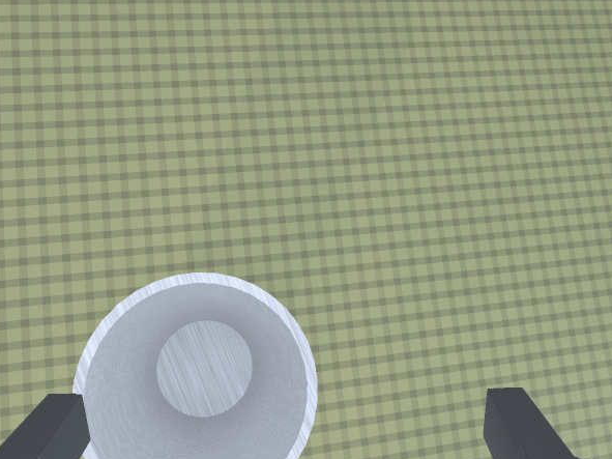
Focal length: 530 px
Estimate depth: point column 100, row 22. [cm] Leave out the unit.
25.5

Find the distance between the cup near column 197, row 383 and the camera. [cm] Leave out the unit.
22.9

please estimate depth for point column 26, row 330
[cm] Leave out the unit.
22.6

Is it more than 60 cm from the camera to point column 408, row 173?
nope

